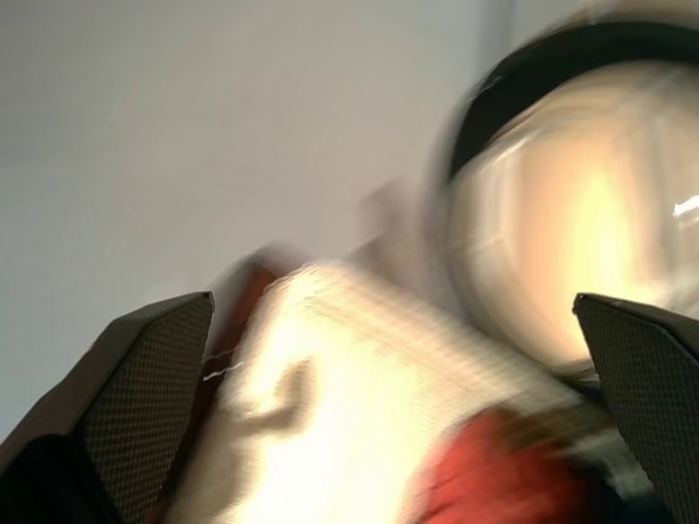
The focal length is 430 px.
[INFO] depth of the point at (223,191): 29 inches.
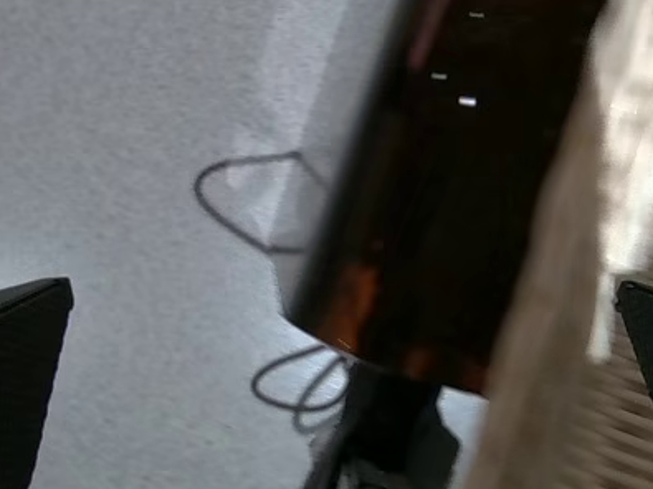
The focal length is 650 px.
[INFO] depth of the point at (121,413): 21 inches.
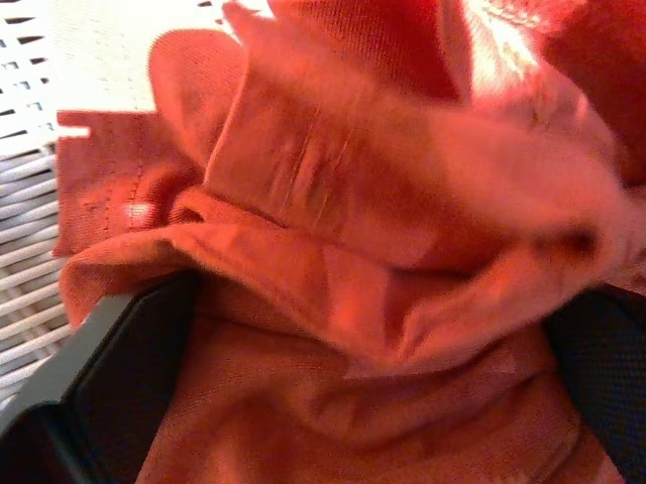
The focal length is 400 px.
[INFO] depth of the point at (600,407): 3 inches.
